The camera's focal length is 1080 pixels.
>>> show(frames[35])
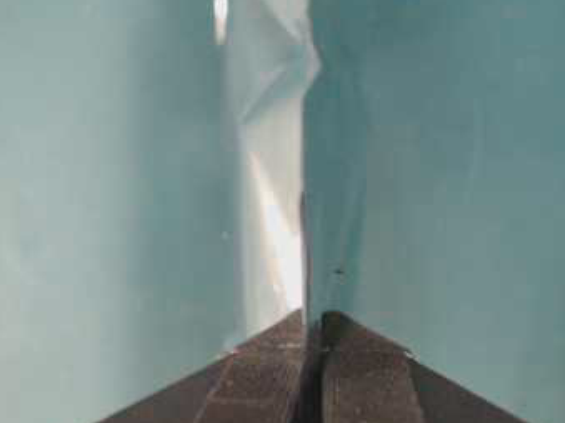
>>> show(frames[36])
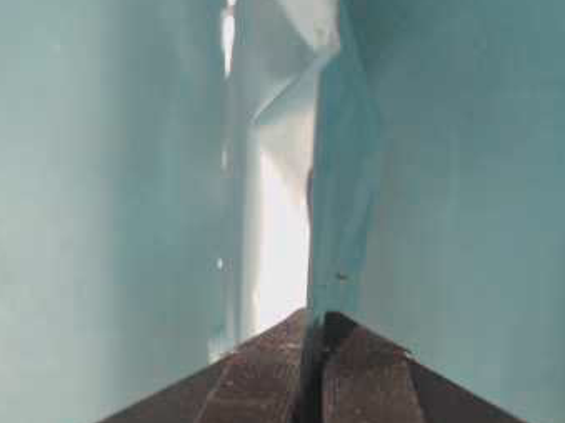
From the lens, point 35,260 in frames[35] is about 31.2 centimetres away.
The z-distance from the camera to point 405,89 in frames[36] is 29.2 centimetres.
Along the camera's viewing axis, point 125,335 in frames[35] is 32.4 centimetres out.
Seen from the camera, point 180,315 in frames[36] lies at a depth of 31.7 centimetres.
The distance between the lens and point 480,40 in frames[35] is 29.4 centimetres.
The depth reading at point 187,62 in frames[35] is 29.1 centimetres.
